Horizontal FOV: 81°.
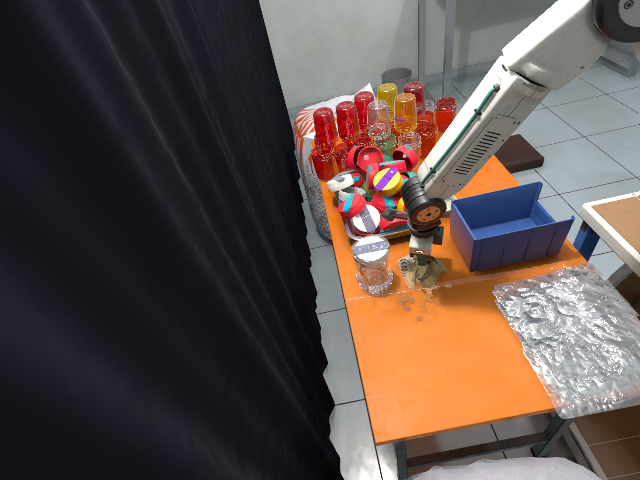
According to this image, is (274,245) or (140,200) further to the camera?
(274,245)

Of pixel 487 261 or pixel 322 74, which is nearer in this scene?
pixel 487 261

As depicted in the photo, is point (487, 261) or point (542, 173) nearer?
point (487, 261)

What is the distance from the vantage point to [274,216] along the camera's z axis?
1.122 meters

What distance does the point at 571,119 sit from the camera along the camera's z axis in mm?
2543

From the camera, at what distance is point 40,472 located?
17.6 cm

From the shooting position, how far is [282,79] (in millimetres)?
3091

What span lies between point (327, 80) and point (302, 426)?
9.620 feet

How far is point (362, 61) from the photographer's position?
3.070m

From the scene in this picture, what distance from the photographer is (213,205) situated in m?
0.566

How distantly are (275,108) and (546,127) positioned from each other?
186.8 cm

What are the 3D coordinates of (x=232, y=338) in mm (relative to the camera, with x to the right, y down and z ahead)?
(-114, 128, 484)

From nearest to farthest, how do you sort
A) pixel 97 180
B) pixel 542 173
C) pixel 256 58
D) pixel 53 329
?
pixel 53 329 < pixel 97 180 < pixel 256 58 < pixel 542 173

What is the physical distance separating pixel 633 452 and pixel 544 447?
23.1 cm

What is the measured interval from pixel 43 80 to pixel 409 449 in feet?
4.841

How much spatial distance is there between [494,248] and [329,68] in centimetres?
263.7

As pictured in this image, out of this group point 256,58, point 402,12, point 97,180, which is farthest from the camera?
point 402,12

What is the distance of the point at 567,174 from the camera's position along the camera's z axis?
2174 millimetres

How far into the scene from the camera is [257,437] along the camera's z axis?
0.530 metres

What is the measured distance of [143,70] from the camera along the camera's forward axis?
417 millimetres

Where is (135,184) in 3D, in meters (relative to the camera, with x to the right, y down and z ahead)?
(-0.156, -0.047, 0.316)

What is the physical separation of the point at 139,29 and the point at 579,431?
1.497 metres

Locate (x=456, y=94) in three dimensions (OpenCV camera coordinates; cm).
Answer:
(112.6, -120.0, 307.3)
